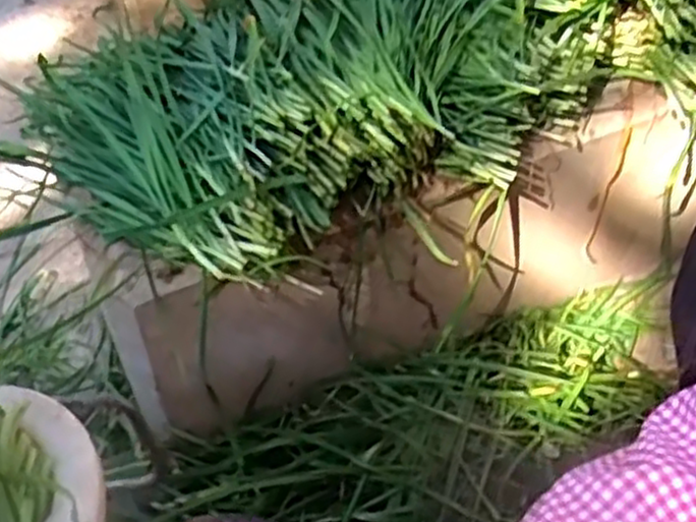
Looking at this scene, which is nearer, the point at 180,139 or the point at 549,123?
the point at 180,139

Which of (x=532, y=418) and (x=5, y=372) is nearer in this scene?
(x=532, y=418)

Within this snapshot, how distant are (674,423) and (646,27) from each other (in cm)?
55.3

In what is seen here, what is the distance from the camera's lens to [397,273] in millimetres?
784

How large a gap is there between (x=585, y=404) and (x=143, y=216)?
0.496 meters

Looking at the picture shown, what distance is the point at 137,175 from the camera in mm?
639

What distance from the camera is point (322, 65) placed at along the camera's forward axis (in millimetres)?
646

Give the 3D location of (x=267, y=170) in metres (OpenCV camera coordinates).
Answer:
(-0.062, -0.070, 0.592)

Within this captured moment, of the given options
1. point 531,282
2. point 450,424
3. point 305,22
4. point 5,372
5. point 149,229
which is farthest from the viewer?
point 531,282

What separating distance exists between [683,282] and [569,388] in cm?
27.5

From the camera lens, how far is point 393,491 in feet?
2.460

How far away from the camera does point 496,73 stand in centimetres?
68.3

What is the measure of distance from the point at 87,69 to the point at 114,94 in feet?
0.226

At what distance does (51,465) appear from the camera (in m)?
0.434

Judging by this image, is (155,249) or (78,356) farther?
(78,356)

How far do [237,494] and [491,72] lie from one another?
0.456 metres

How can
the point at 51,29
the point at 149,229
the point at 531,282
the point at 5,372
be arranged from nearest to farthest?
the point at 149,229, the point at 5,372, the point at 531,282, the point at 51,29

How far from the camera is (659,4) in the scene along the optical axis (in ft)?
2.550

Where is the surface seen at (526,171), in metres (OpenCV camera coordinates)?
(0.177, -0.089, 0.762)

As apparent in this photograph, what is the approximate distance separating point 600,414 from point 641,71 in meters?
0.368

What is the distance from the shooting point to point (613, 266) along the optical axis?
1003 millimetres

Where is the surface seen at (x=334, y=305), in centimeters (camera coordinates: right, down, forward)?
(-1.3, 4.3, 75.2)

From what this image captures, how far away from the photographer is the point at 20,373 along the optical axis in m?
0.901
